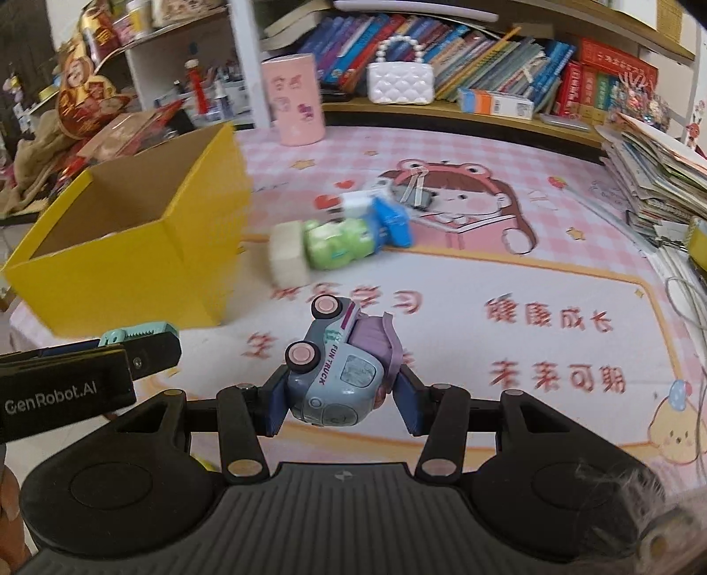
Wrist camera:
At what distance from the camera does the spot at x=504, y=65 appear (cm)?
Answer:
48.3 cm
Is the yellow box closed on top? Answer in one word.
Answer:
No
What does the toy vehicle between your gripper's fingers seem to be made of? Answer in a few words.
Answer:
Hard, shiny plastic.
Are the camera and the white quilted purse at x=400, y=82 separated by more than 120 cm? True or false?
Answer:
false
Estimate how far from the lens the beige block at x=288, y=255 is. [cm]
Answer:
28.3 cm
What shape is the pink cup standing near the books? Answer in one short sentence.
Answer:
It is roughly a cylinder.
